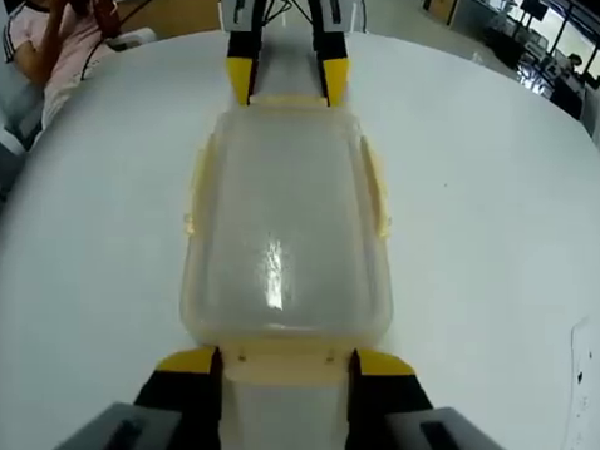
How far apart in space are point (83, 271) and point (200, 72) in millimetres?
236

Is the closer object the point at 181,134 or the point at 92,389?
the point at 92,389

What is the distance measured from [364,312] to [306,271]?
36 millimetres

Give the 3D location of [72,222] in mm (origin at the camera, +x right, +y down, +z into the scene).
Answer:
(-174, -2, 148)

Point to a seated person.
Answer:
(55,39)

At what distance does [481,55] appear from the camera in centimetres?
244.3

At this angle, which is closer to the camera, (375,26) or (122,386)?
(122,386)

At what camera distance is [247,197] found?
150 millimetres

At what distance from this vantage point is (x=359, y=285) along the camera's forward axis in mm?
129

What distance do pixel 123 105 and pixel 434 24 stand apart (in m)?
4.566

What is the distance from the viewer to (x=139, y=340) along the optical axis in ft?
0.388

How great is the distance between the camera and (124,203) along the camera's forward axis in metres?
0.159

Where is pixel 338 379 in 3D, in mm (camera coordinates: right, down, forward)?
(19, 71, 107)

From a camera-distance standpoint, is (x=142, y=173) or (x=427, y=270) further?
(x=142, y=173)

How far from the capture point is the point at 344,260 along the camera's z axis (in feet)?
0.444

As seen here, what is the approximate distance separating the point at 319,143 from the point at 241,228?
0.265ft

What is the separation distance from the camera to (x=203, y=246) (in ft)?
0.439

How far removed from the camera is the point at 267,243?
137mm
